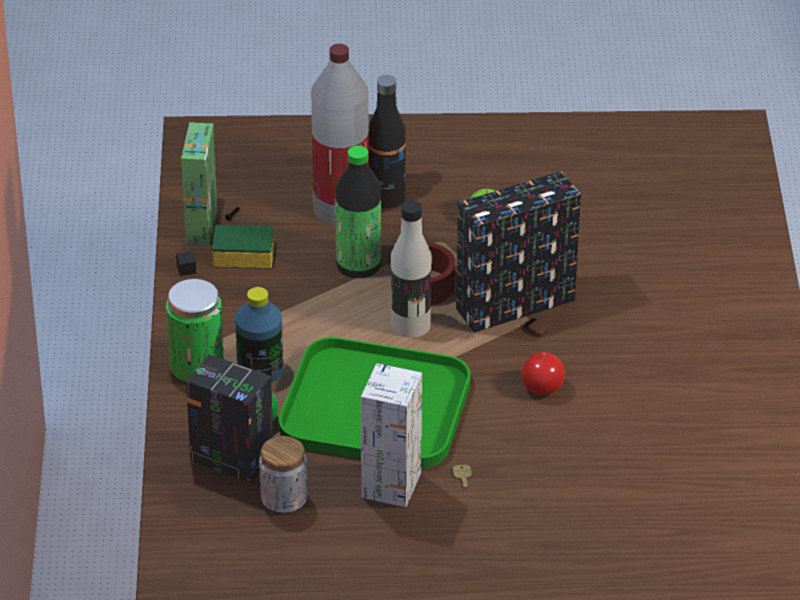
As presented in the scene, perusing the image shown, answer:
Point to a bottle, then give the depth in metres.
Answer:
(411,276), 4.490 metres

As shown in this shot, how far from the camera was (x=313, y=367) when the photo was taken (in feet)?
14.811

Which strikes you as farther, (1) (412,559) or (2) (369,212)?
(2) (369,212)

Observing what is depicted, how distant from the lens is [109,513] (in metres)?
5.292

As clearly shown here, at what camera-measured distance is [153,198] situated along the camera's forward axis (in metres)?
5.955

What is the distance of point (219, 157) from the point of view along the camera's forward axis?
490.2 centimetres

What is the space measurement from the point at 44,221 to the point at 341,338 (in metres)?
1.506

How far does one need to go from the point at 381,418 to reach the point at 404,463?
8.4cm

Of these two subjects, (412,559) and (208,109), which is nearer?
(412,559)

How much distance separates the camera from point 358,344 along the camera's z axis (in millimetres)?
4533

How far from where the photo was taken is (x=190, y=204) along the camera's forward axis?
4.680 m

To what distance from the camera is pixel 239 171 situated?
15.993 ft

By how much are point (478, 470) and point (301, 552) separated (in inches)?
11.83

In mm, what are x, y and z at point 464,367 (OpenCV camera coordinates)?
(96, 100, 4494)

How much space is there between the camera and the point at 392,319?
179.94 inches

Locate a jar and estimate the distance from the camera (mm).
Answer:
(193, 325), 4409 mm

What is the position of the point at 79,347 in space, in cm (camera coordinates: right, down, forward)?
(-59.6, 8.8, 562.1)

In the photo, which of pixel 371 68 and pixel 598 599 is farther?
pixel 371 68

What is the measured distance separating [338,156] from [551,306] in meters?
0.405
